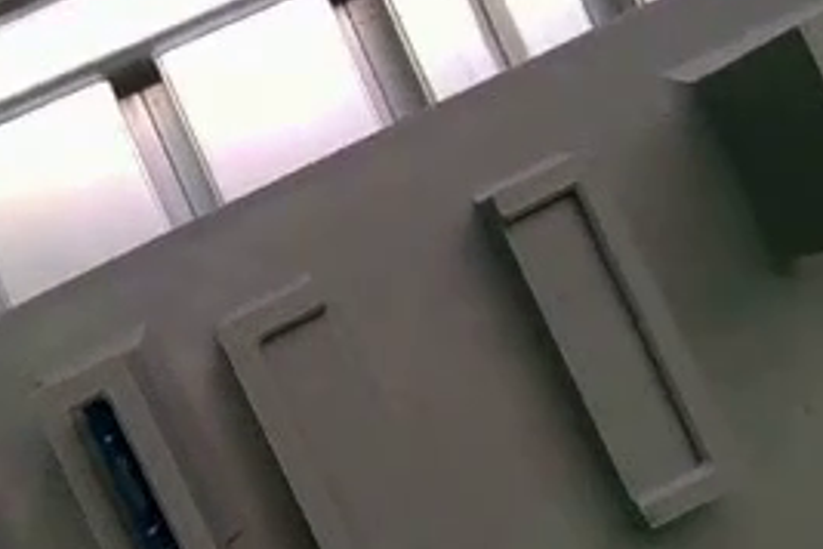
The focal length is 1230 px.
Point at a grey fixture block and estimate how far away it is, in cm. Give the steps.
Pixel: (565, 235)
Endpoints: (534, 171), (698, 506)
Size in pixels = √((698 - 534)² + (506 - 171)²) = 373 px
Actual size ≈ 5.8 cm
Depth = focal length · actual size / size in pixels = 1230 · 5.8 / 373 = 19.1 cm
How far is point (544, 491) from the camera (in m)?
0.20
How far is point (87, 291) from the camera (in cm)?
20.1
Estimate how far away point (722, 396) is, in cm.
20.3
